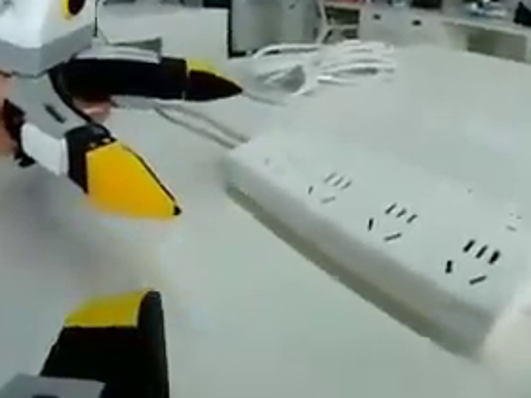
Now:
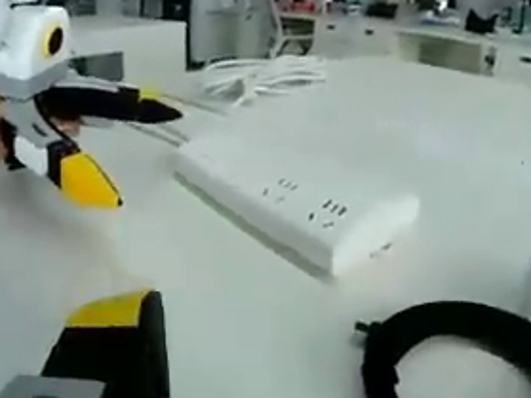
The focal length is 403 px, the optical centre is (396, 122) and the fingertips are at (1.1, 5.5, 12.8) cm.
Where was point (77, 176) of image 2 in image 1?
[110, 174]
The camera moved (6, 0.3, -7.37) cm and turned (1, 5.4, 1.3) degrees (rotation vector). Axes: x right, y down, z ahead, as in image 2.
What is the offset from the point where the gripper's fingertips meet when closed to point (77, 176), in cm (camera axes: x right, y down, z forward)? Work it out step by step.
Same point in image 1: (110, 174)
Lens distortion: too large to triangulate
Depth ~ 20.4 cm
Right of the camera ~ -21.2 cm
Down from the camera ~ 3.5 cm
From the fingertips = (right, down, depth) - fingertips = (-21.2, 3.5, 20.4) - (1.1, 5.5, 12.8) = (-22.3, -2.0, 7.6) cm
Between the fingers? no
